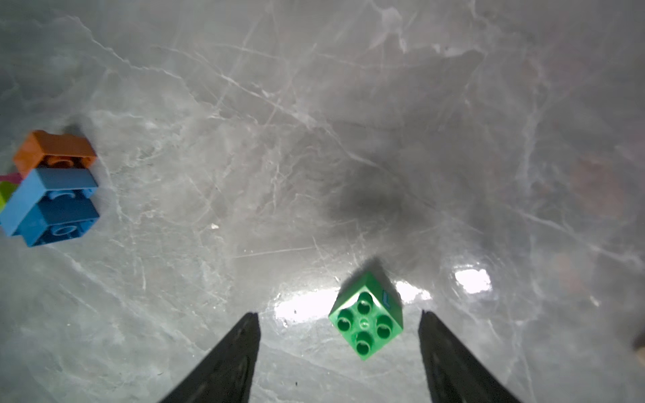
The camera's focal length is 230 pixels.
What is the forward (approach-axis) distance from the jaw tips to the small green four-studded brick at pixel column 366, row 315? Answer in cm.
2.2
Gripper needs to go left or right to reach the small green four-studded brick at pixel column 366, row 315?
right
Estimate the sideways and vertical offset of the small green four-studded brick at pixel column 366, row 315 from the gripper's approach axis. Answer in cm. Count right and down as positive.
(1.8, 2.4)
